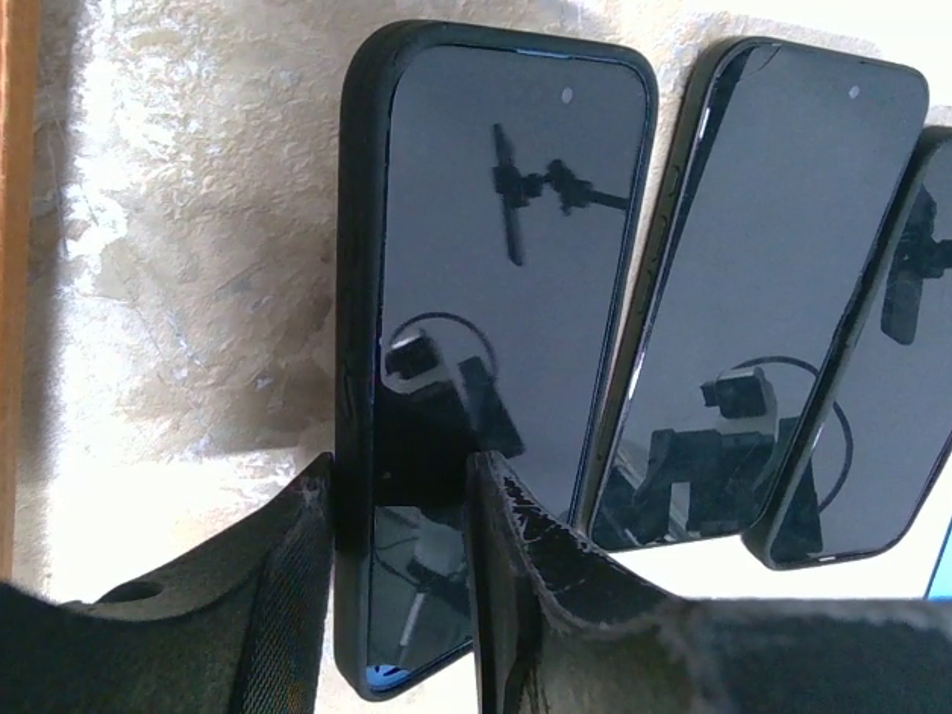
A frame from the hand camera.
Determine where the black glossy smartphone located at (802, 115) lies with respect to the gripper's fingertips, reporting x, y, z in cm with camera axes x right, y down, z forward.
9.3, -8.3, 0.8
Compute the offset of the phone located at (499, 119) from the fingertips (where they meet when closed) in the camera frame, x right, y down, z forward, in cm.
1.7, -7.1, -2.2
